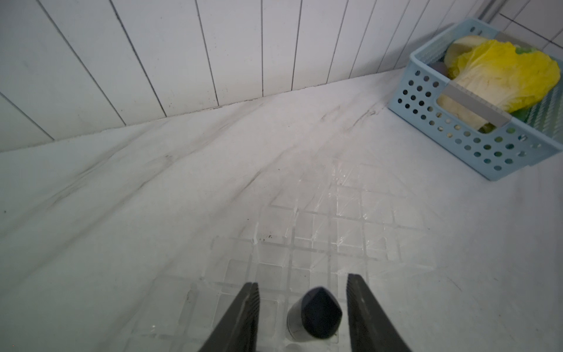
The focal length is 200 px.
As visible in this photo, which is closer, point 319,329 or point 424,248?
point 319,329

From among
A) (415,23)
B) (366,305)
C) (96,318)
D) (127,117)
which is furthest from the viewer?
(415,23)

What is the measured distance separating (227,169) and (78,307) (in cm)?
16.0

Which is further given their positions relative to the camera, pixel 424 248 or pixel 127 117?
pixel 127 117

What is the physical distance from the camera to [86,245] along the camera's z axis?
17.6 cm

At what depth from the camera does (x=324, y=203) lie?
0.228 m

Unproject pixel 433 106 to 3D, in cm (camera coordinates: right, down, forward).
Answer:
(20.3, -9.4, 28.3)

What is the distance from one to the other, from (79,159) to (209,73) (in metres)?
0.176

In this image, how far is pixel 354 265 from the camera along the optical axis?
19.8cm

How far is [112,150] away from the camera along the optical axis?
0.227 metres

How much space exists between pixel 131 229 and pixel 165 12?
21.0cm

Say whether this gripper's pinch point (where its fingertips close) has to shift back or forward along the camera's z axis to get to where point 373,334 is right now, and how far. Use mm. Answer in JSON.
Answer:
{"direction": "back", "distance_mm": 34}

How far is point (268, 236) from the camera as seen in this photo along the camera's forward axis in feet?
0.658

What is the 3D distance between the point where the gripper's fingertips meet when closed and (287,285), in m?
0.096

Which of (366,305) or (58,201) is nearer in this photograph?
(366,305)

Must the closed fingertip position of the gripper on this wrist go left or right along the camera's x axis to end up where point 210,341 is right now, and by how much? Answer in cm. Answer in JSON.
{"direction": "left", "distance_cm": 2.5}

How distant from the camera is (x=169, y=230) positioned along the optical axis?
0.192m

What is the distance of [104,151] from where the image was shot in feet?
0.740

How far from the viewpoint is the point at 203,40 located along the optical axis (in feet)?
0.790

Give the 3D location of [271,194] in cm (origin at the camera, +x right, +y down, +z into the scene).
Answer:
(-2.3, 1.9, 22.5)

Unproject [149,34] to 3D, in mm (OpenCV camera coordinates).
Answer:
(-154, -145, 214)

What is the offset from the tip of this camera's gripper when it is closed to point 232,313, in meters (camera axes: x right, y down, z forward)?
(-0.021, -0.005, -0.025)

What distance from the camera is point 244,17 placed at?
242 millimetres

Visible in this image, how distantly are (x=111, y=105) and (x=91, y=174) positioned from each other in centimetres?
9.0

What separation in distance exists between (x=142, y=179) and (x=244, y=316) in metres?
0.209

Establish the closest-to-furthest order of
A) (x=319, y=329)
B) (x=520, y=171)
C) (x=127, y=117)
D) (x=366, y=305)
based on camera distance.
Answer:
1. (x=366, y=305)
2. (x=319, y=329)
3. (x=127, y=117)
4. (x=520, y=171)

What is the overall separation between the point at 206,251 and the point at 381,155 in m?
0.248
